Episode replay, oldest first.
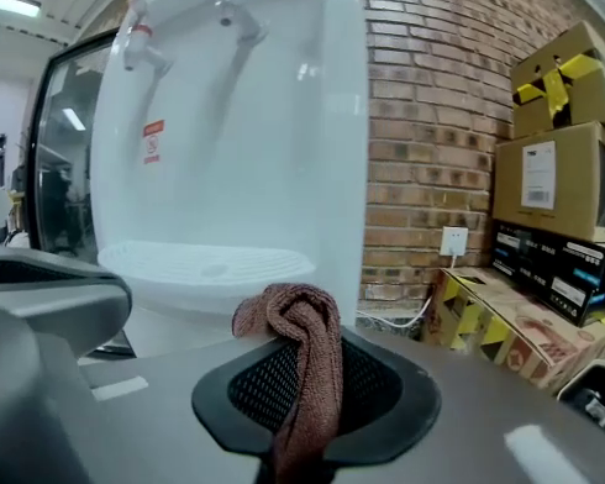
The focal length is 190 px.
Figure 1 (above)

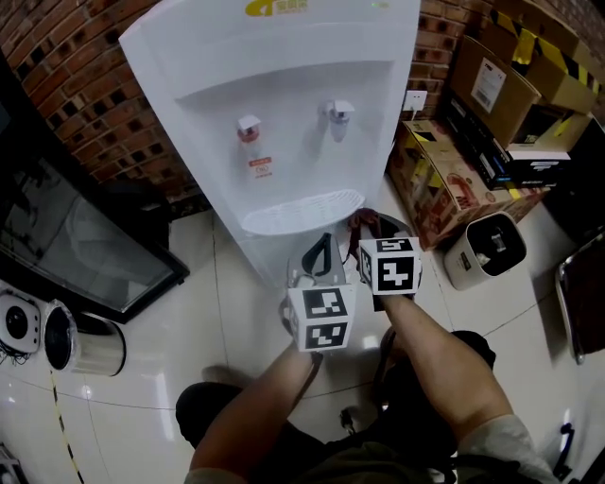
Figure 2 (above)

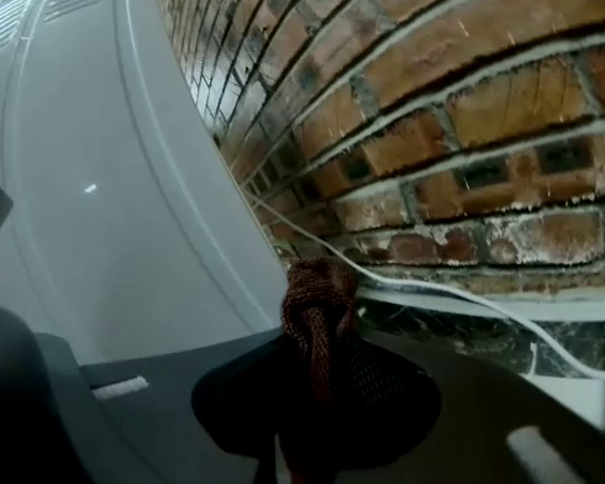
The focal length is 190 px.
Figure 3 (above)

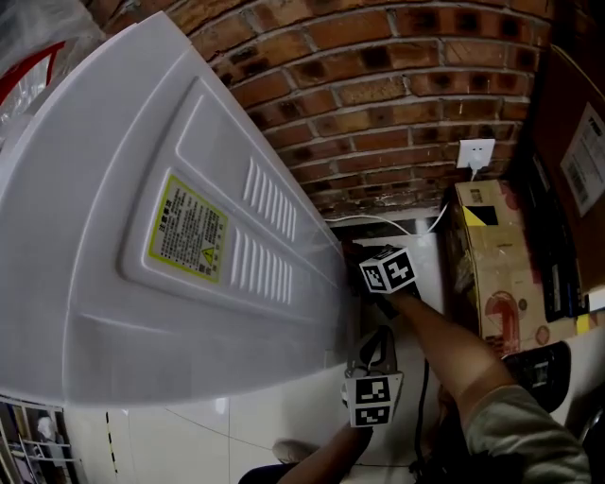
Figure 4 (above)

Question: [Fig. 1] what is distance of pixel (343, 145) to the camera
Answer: 3.8 in.

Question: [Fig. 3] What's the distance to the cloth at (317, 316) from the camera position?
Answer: 3.4 in.

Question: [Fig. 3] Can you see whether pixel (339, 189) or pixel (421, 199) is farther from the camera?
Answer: Pixel (339, 189).

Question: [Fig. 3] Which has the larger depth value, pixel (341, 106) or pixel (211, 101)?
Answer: Pixel (211, 101).

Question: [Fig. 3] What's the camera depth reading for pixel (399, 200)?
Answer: 7.3 in.

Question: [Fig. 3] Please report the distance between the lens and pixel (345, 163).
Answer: 8.4 in.

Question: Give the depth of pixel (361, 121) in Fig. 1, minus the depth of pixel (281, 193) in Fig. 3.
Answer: -10.3 in.

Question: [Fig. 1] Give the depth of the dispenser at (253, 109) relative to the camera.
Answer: 5.0 in.

